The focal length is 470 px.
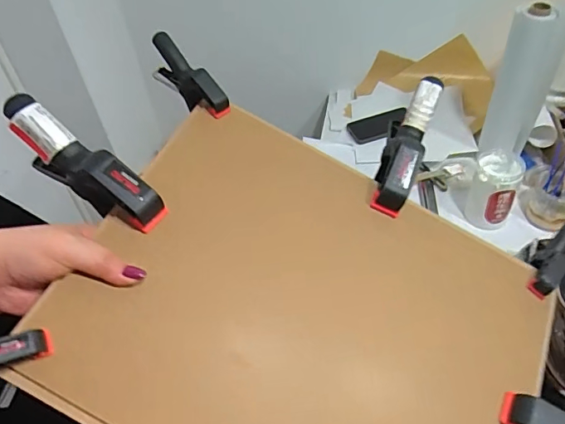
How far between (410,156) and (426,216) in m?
0.061

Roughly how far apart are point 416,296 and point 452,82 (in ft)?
2.775

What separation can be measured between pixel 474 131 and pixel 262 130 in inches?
30.24

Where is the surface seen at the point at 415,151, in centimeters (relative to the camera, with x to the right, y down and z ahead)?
(13.1, -6.0, 46.3)

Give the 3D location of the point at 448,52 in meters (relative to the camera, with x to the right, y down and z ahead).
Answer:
(0.406, -0.390, 1.137)

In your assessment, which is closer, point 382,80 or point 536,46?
point 536,46

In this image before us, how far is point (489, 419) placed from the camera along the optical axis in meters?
0.413

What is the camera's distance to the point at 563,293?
671 mm

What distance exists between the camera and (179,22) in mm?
997

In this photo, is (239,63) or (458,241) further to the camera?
(239,63)

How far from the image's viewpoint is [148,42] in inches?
43.76

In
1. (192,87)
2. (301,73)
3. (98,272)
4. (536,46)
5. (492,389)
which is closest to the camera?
(98,272)

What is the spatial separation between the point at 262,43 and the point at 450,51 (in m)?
0.466

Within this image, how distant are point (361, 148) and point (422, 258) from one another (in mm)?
687

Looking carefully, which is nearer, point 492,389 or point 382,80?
point 492,389

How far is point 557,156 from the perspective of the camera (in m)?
0.891

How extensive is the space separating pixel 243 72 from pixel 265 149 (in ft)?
2.572

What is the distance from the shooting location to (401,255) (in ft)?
1.560

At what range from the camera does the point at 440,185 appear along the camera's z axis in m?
0.998

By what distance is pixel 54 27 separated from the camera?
1.076 m

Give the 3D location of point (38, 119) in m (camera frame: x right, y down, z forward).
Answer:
(-0.212, -0.081, 0.414)

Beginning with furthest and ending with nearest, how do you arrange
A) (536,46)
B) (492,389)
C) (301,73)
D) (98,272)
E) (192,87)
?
(301,73), (536,46), (192,87), (492,389), (98,272)

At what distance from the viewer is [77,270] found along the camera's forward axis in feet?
1.254
